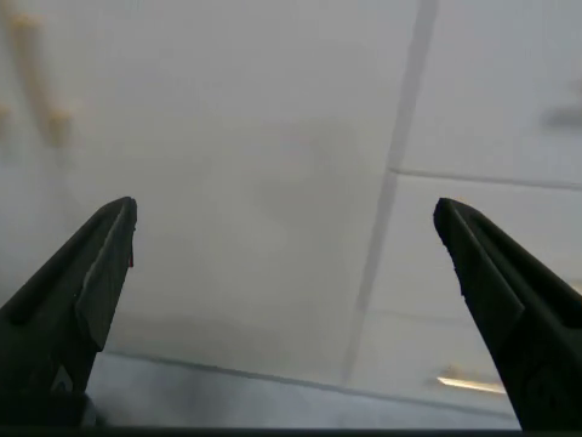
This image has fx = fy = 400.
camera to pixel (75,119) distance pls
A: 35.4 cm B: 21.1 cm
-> A
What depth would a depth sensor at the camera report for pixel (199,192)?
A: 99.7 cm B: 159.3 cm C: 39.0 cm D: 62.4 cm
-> C
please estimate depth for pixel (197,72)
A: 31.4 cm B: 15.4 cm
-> A
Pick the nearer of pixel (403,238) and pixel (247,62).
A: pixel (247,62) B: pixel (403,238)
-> A
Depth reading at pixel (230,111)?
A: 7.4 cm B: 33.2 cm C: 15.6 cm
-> B
